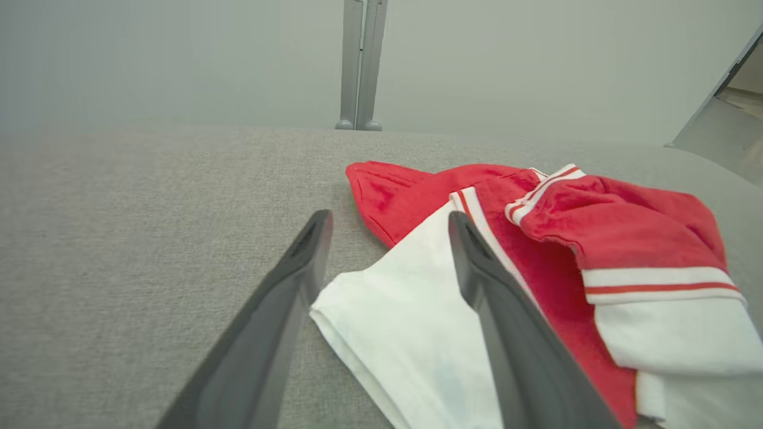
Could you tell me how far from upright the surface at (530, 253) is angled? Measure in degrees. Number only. 51
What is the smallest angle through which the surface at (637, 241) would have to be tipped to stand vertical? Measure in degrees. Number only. 83
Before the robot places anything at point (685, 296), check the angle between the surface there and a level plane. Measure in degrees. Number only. 27
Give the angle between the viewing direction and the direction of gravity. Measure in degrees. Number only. 48
